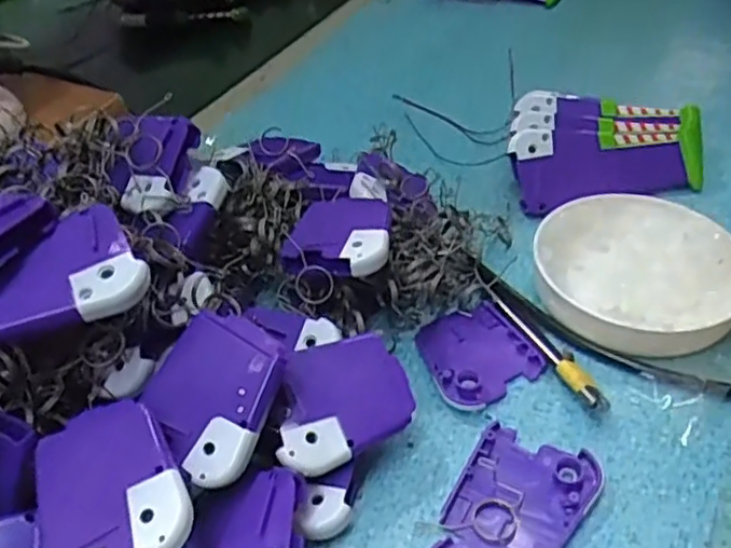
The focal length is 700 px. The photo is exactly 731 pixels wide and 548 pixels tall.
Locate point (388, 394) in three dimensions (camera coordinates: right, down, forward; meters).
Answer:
(0.010, 0.053, 0.308)

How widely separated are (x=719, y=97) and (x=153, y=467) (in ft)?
1.605

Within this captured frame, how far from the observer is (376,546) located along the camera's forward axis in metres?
0.290

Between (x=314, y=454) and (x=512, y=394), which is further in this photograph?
(x=512, y=394)

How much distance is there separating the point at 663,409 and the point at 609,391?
2.5cm

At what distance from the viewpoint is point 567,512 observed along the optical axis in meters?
0.289

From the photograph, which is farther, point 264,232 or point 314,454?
point 264,232

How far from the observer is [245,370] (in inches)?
11.08

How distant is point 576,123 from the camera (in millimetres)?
446

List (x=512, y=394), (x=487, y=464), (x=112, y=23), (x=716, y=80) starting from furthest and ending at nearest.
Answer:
(x=112, y=23) > (x=716, y=80) > (x=512, y=394) > (x=487, y=464)

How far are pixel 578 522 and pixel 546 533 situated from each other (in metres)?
0.014

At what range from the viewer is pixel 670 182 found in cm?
44.0

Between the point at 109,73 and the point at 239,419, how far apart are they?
0.571 m

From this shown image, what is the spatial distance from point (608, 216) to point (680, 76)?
8.88 inches

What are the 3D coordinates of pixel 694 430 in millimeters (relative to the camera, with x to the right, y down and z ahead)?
(147, 70, 313)

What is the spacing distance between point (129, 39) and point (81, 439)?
1.774 ft

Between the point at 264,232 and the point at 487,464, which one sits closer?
the point at 487,464

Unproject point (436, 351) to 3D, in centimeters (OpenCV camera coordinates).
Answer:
(3.6, 4.0, 36.2)

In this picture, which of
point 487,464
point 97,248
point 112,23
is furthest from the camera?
point 112,23

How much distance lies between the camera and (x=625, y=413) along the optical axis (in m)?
0.324

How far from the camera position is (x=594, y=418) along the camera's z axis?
12.76 inches

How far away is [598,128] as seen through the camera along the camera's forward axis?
444 mm

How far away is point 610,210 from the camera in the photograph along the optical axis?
0.402 m
